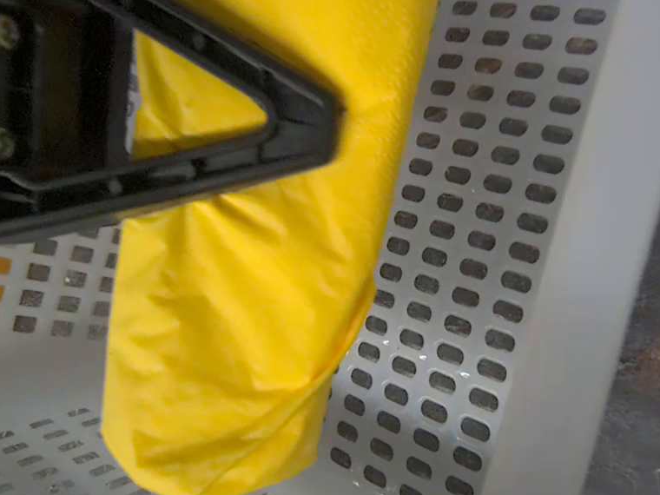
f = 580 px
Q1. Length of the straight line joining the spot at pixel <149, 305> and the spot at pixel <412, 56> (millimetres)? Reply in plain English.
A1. Straight-line distance, the spot at pixel <149, 305> to the spot at pixel <412, 56>: 80mm.

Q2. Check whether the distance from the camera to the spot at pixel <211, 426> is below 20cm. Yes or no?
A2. yes

